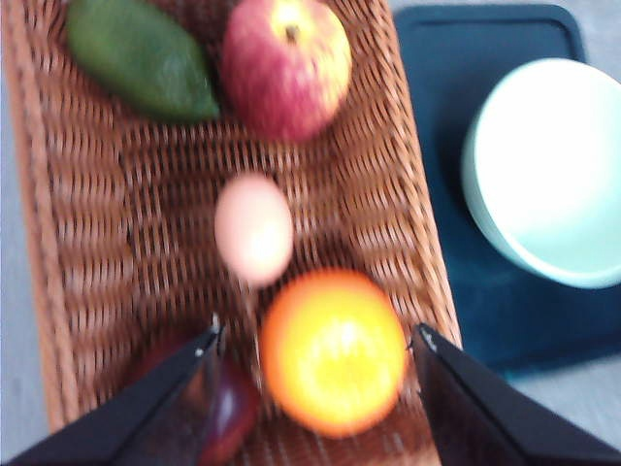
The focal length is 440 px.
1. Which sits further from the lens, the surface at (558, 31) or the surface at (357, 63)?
The surface at (558, 31).
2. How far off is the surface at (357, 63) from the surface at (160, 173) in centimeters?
About 13.6 centimeters.
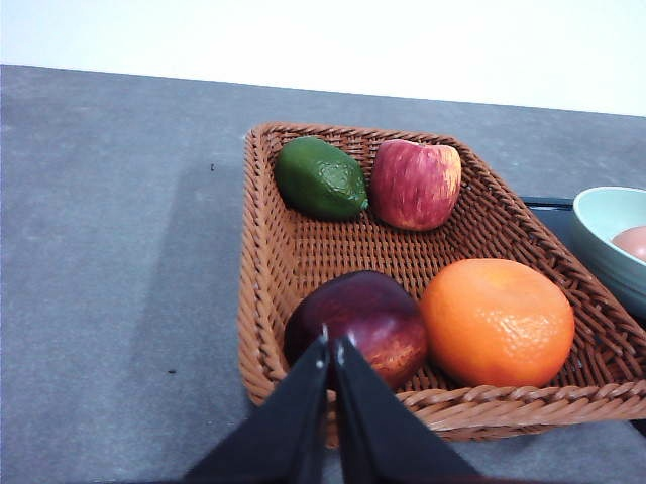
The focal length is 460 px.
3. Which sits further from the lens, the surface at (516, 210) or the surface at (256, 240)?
The surface at (516, 210).
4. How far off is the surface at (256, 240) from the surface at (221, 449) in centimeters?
About 17.6 centimeters.
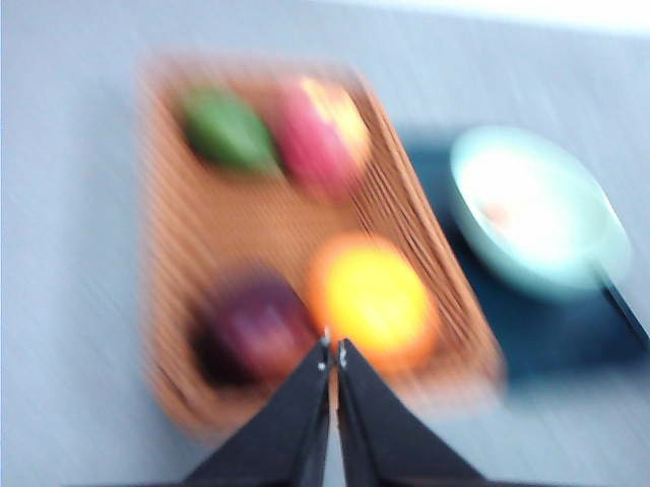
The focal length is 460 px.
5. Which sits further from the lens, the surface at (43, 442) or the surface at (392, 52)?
The surface at (392, 52).
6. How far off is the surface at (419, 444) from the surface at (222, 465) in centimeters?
About 3.2 centimeters.
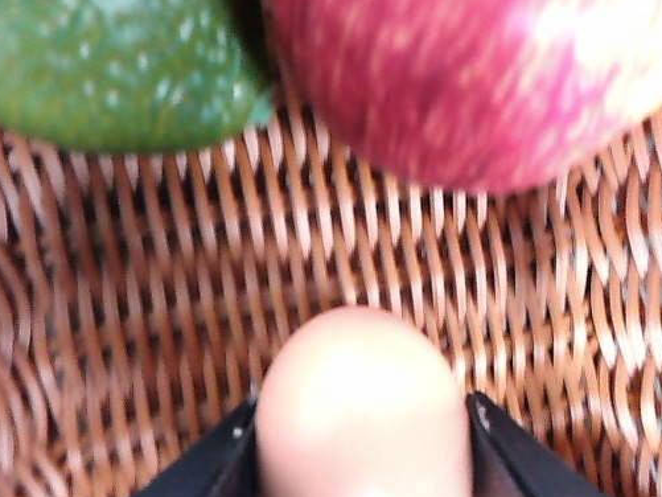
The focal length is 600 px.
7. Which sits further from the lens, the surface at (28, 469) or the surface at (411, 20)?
The surface at (28, 469).
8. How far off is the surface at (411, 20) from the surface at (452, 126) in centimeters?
About 1.6 centimeters.
